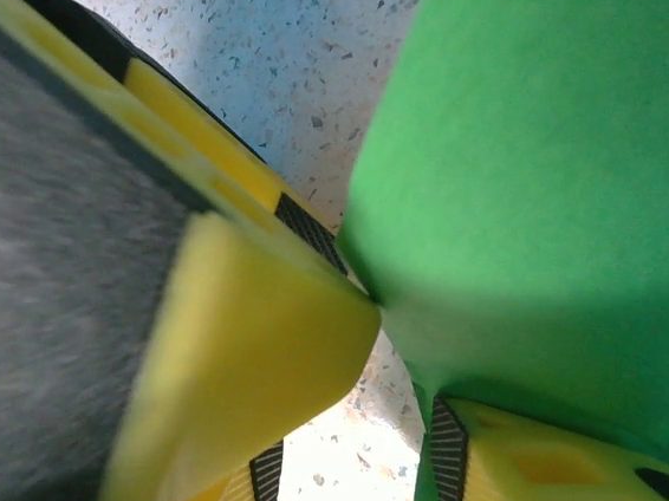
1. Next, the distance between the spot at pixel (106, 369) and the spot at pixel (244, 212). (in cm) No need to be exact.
2 cm
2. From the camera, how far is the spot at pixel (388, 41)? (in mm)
107 mm
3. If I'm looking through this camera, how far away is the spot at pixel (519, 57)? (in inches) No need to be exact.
3 in
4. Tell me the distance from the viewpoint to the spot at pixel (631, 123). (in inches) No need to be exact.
3 in
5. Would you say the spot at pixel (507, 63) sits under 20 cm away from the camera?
yes
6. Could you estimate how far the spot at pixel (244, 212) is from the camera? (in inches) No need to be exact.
2 in
